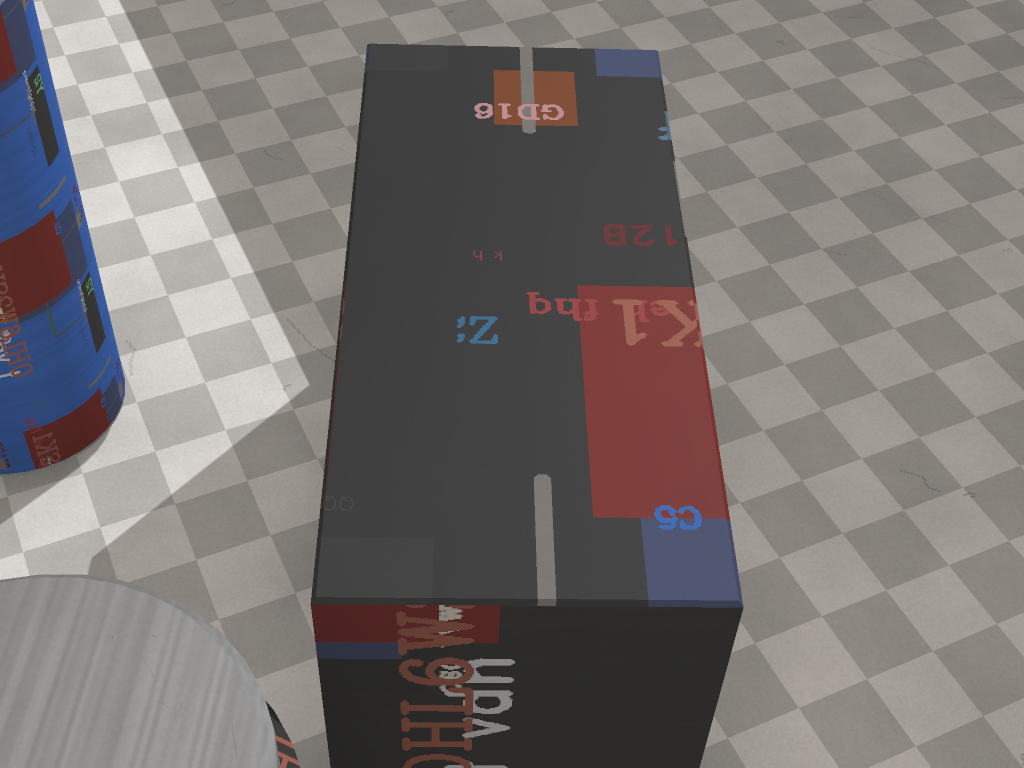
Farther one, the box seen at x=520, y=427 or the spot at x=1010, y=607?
spot at x=1010, y=607
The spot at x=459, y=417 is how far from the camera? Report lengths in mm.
249
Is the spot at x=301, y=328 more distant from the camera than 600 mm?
No
